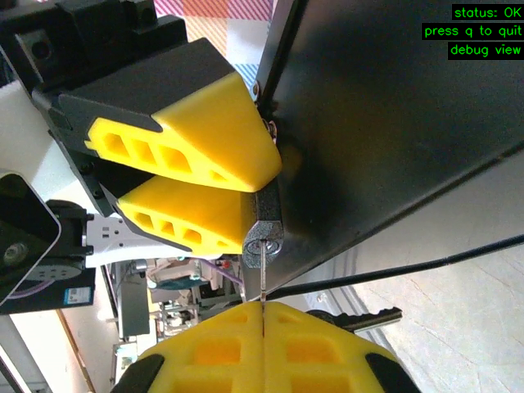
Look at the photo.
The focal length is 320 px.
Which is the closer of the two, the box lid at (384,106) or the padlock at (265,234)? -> the box lid
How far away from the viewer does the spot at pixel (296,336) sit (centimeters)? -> 7.1 cm
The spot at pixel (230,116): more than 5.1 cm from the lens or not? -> yep
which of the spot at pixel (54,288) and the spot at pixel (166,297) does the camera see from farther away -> the spot at pixel (166,297)
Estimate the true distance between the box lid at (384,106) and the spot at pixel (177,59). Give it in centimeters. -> 8.0 cm
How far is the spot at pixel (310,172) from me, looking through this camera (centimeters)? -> 10.0 cm
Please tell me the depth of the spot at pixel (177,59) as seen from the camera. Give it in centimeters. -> 11.4 cm
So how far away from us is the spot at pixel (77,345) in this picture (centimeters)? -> 398.5 cm
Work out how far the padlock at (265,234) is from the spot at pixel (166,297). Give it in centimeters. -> 415.6 cm
